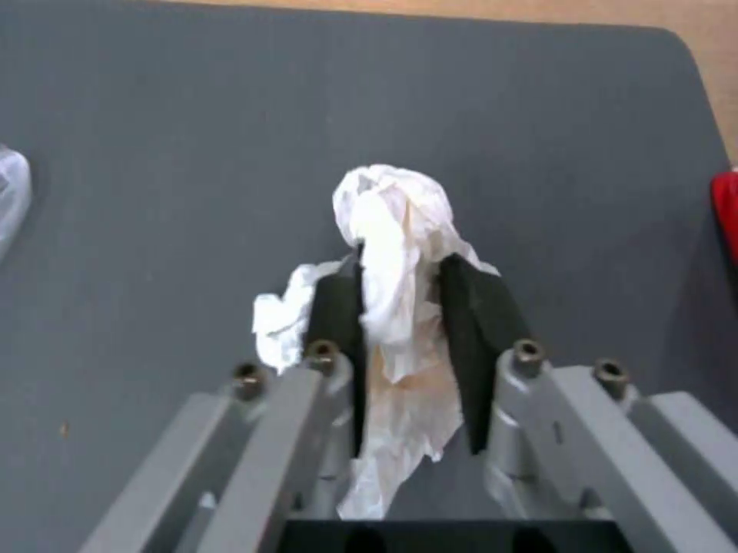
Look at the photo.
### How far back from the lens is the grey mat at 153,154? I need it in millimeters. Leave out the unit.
140

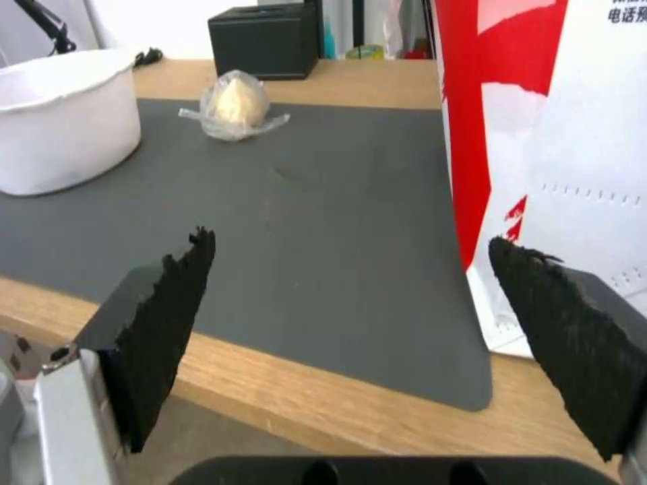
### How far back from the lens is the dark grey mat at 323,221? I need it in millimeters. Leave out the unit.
348

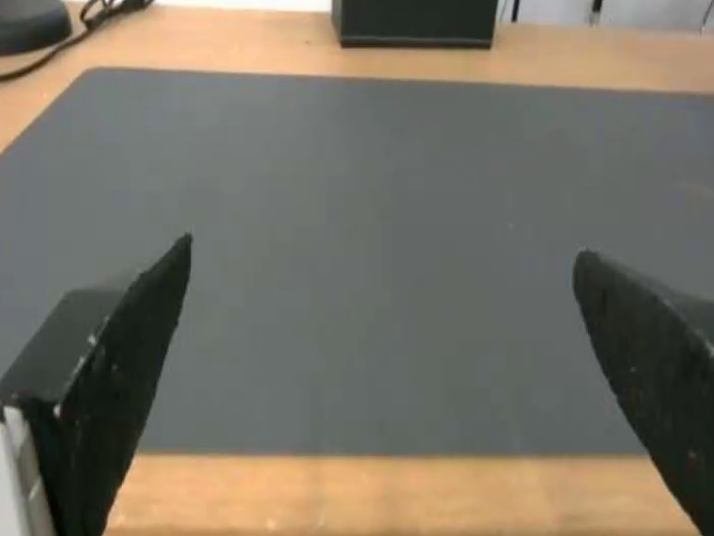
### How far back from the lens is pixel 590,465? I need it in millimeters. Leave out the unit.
229

